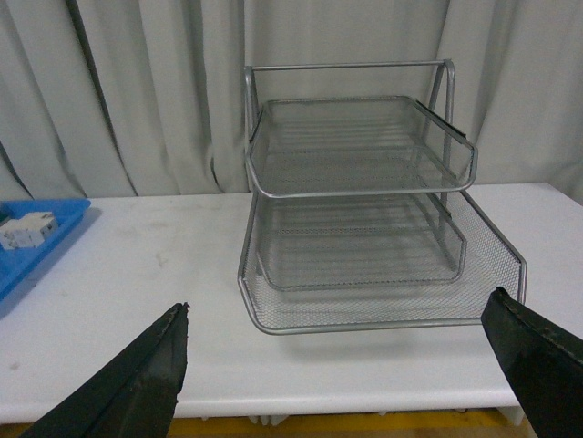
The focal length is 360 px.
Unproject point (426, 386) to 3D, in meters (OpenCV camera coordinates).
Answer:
(0.137, 0.165, 0.365)

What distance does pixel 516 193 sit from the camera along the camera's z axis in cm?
70.0

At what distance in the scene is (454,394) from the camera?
358mm

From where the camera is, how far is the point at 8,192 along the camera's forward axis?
2.434 ft

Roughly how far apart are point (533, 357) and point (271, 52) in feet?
2.043

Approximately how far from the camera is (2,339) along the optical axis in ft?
1.422

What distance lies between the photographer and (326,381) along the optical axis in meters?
0.373

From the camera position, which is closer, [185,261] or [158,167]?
[185,261]

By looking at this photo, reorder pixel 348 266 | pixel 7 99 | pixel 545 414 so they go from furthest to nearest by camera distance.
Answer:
pixel 7 99 > pixel 348 266 > pixel 545 414

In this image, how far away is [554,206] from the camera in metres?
0.655

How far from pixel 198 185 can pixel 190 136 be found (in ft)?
0.331

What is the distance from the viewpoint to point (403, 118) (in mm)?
667

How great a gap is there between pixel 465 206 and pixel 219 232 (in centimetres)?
38.1

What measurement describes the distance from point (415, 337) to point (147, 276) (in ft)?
1.226

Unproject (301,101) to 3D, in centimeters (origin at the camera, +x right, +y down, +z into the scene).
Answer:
(1.6, -21.6, 64.4)

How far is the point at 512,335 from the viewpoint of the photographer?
88mm

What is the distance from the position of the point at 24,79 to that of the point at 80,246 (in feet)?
0.980

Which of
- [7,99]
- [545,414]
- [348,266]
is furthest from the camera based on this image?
[7,99]

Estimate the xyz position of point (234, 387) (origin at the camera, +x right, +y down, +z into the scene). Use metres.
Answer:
(-0.059, 0.169, 0.371)

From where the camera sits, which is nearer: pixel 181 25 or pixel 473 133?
pixel 181 25

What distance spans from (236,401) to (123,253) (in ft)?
1.073

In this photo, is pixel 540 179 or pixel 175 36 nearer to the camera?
pixel 175 36

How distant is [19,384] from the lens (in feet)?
1.260
